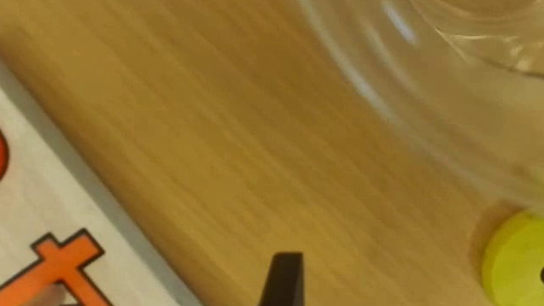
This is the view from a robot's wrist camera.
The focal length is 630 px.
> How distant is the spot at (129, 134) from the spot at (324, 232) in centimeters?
6.2
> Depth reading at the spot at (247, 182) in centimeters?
18.2
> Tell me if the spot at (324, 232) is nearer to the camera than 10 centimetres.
no
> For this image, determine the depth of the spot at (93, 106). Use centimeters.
18.3
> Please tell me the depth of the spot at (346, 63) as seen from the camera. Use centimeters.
17.1
